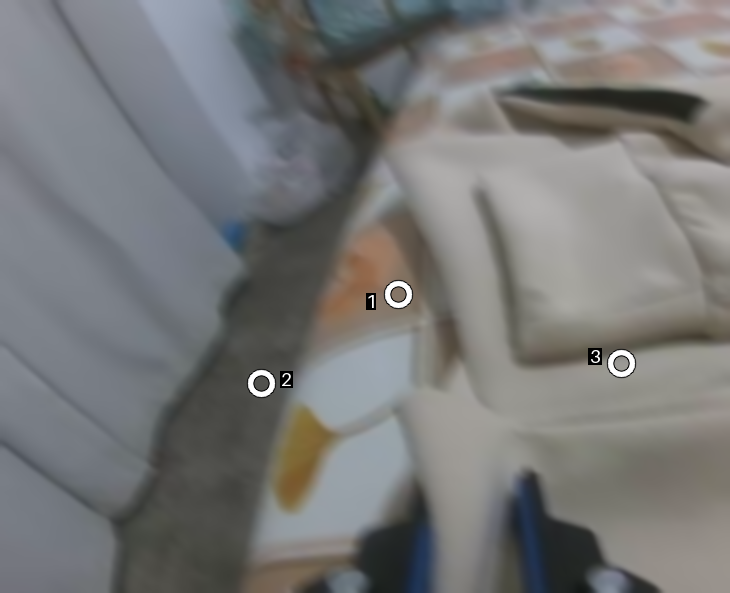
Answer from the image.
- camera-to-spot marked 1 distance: 22.9 cm
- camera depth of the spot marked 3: 13.3 cm
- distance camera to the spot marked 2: 110.5 cm
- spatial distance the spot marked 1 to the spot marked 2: 93.1 cm
